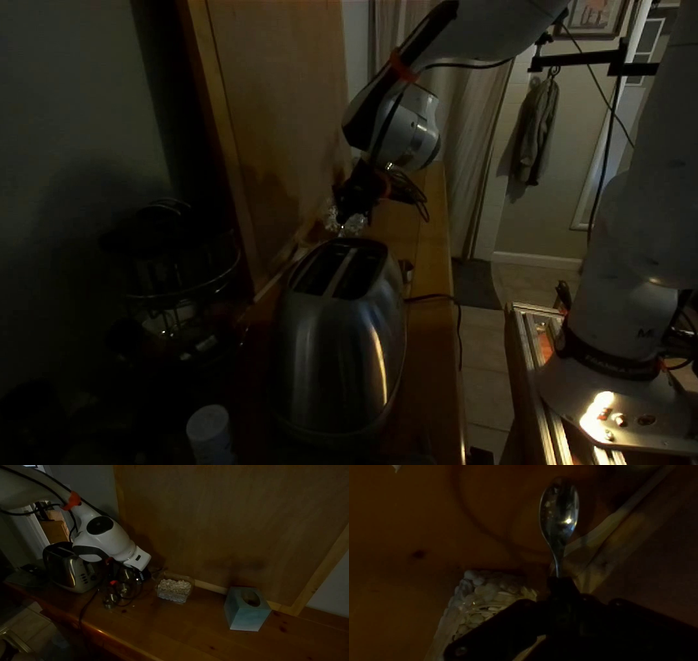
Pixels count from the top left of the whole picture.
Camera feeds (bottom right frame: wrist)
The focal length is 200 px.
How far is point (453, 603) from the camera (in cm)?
23.7
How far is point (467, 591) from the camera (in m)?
0.225
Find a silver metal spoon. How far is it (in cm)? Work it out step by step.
Location: (559, 511)
Endpoints: (540, 527), (575, 527)
Size in pixels = 575 - 540 = 35 px
Actual size ≈ 2.8 cm
Distance = focal length * actual size / size in pixels = 200 * 2.8 / 35 = 16.0 cm
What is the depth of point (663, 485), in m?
0.247
